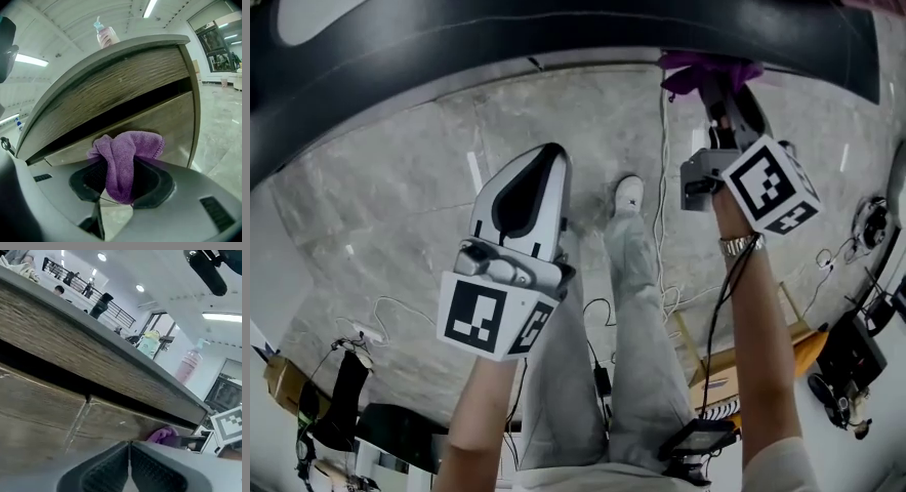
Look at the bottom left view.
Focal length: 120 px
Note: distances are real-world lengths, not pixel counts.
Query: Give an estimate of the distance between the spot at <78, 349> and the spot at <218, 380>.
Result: ~4.48 m
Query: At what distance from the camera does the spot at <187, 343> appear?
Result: ~4.53 m
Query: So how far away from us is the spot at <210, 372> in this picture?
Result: ~3.48 m
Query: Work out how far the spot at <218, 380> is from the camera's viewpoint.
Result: ~3.33 m
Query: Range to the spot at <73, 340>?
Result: ~0.15 m
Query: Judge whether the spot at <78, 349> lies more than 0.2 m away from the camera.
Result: no
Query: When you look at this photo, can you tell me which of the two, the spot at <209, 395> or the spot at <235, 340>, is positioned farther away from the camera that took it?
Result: the spot at <209, 395>
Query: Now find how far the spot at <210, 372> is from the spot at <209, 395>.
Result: ~0.76 m
